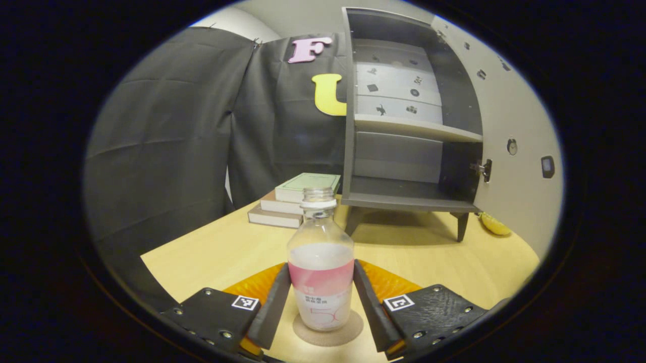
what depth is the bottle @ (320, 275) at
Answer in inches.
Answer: 4.1 in
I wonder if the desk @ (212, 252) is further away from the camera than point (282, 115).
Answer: No
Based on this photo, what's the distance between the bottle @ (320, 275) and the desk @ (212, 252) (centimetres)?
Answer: 33.9 cm
